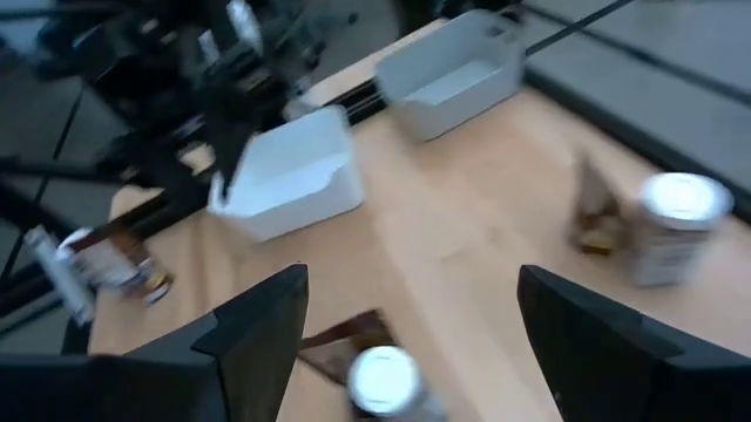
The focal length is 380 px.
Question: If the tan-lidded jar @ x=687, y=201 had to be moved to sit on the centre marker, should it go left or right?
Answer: Left

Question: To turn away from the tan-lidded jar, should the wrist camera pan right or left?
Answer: Left

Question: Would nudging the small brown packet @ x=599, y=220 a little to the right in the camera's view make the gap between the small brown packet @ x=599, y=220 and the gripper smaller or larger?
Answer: Larger

